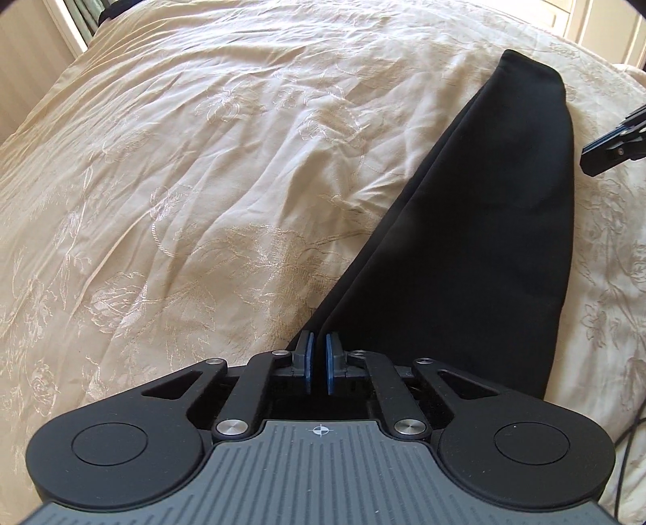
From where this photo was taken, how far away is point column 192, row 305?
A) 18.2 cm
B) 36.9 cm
A
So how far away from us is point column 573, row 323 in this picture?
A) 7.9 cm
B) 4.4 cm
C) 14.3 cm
C
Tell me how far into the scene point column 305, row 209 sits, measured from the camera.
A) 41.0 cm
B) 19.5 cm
B
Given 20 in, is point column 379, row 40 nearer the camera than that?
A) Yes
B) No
A
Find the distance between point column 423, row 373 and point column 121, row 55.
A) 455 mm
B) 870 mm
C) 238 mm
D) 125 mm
B
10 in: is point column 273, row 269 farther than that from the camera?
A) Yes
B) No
B
